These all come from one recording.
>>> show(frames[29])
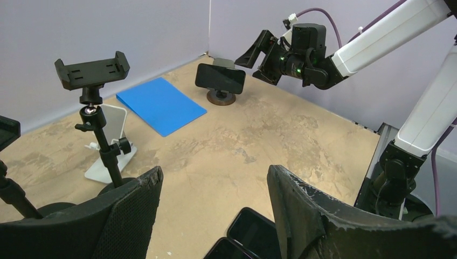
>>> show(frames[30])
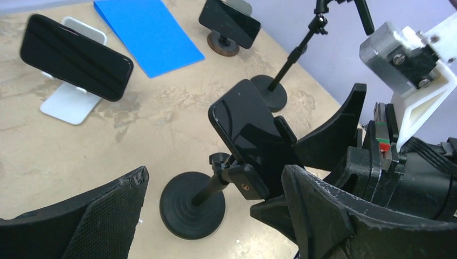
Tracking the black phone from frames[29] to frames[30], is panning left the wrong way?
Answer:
No.
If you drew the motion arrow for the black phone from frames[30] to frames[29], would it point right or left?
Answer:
Right.
